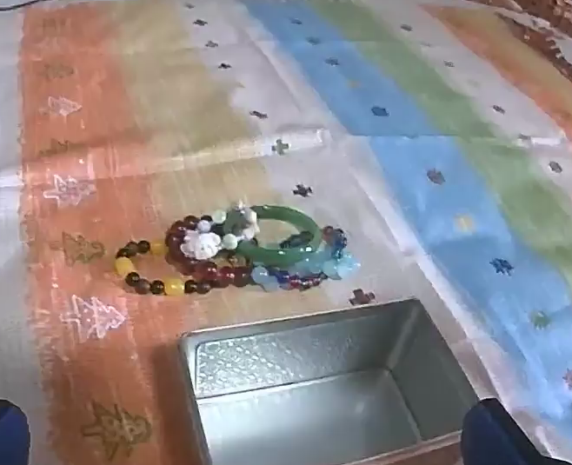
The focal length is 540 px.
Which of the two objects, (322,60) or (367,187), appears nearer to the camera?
(367,187)

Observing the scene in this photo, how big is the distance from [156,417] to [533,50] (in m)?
0.894

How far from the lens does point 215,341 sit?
0.268 m

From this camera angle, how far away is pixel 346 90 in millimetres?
595

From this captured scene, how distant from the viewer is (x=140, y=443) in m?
0.273

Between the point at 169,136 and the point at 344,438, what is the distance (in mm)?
313

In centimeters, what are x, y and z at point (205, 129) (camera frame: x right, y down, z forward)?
(-7.5, -9.8, 49.5)

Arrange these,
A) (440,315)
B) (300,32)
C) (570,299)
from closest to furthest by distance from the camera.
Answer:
(440,315), (570,299), (300,32)

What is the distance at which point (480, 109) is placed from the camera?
636 mm

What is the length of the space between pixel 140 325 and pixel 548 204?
0.426 meters

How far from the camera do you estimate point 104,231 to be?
0.387m

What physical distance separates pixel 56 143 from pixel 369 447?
36.8cm

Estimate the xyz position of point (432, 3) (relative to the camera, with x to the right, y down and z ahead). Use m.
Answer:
(0.276, -0.425, 0.903)

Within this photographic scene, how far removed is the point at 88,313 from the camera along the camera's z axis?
1.077ft

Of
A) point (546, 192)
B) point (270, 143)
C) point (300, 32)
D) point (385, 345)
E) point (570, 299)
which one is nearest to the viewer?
point (385, 345)

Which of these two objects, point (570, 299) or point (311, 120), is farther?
point (311, 120)

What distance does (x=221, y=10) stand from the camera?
710 mm

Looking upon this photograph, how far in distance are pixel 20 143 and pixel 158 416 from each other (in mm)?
298

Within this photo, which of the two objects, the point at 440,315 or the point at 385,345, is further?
the point at 440,315

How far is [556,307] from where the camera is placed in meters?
0.409

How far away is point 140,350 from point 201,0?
583 mm

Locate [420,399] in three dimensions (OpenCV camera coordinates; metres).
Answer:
(0.081, 0.098, 0.300)

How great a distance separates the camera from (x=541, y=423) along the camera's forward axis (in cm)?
31.3
